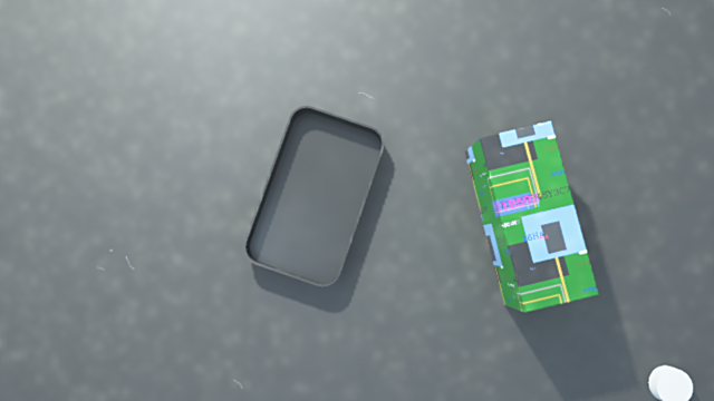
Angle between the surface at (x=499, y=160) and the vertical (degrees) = 90
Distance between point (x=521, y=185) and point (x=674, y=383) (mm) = 203
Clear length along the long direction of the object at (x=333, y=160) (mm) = 131
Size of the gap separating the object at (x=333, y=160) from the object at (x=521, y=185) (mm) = 68
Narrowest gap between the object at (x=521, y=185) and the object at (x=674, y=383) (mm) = 93
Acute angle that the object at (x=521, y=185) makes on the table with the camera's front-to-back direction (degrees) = 13
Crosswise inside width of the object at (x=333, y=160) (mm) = 77
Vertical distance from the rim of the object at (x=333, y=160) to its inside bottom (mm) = 16
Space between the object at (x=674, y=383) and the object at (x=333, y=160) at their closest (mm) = 261
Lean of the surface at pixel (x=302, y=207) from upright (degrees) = 90
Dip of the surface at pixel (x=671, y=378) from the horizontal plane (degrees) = 0
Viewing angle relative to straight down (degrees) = 5
